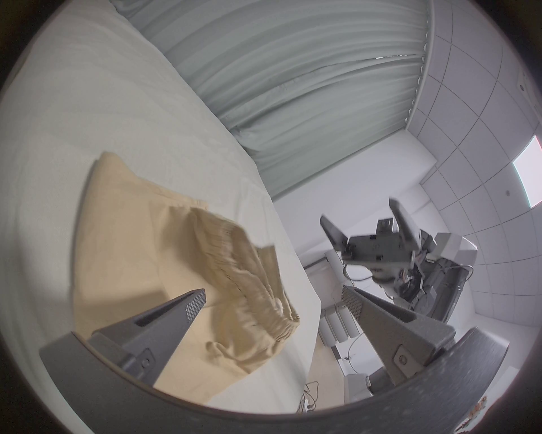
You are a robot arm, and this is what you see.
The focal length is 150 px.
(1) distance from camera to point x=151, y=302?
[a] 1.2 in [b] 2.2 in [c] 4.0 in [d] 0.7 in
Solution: c
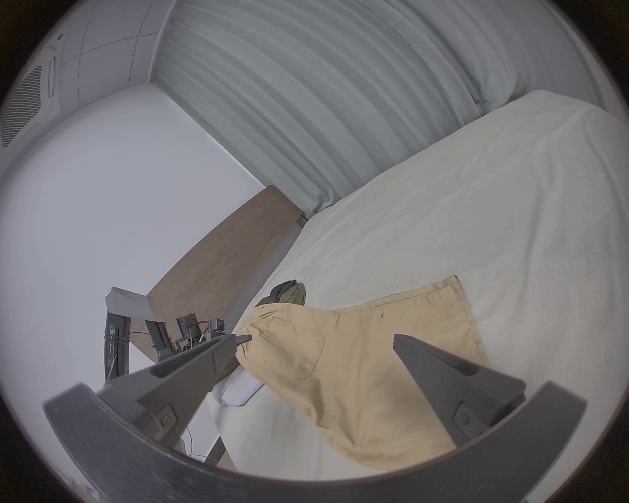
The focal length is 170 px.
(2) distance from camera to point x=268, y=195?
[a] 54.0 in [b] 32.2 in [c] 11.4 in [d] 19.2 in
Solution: a
